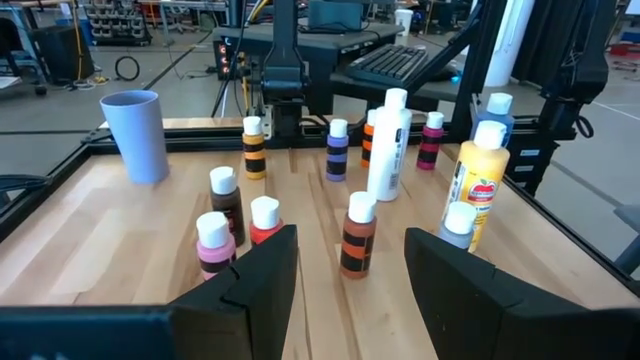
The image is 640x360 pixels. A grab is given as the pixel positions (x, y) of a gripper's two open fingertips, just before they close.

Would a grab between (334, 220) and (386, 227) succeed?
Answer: Yes

